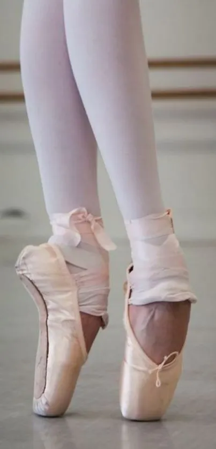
**Question:** Decide: the pink satin pointe shoe near <170, 287> or the ballet pointe shoe near <54, 327>, larger in actual size.
**Answer:** The pink satin pointe shoe

**Question:** I need the actual distance from the pink satin pointe shoe near <170, 287> to the ballet pointe shoe near <54, 327>, not the on-screen one. I need it in m.
**Answer:** 0.16 meters

